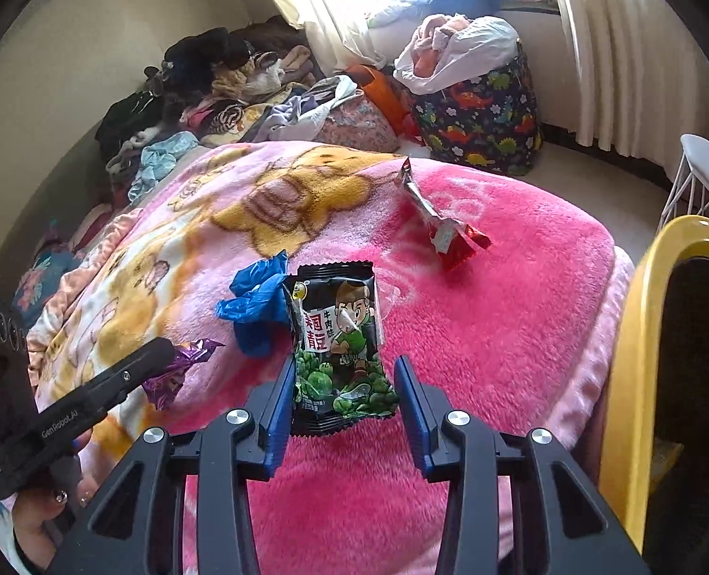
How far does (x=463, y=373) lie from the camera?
0.132 meters

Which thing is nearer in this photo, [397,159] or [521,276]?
[521,276]

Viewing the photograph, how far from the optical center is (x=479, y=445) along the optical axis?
0.208 feet

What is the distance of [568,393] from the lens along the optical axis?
0.374ft

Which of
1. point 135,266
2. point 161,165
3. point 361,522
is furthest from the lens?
point 161,165

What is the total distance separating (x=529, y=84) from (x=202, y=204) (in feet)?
3.642

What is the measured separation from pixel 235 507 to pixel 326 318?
8.5 centimetres

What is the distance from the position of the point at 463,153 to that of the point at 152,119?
1.596m

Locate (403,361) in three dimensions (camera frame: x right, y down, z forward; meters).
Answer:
(0.020, 0.030, 0.112)

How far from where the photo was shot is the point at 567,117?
78.8 cm

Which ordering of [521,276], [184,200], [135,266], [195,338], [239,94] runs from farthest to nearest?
[239,94] → [184,200] → [135,266] → [195,338] → [521,276]

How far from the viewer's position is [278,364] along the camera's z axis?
172 mm

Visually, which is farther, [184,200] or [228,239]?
[184,200]

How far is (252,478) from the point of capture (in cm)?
6.3

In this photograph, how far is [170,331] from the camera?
0.704 ft

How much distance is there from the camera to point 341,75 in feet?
3.775

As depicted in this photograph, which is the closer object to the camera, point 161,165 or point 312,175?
point 312,175

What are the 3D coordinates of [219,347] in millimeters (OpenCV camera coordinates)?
(-102, 45, 198)

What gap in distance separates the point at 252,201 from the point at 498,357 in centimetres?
27.0

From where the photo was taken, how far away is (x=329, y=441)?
13.3 cm

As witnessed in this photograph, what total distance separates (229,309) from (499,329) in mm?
160

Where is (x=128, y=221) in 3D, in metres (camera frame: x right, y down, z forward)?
(-0.608, -0.181, 0.584)

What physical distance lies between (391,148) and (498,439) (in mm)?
1456
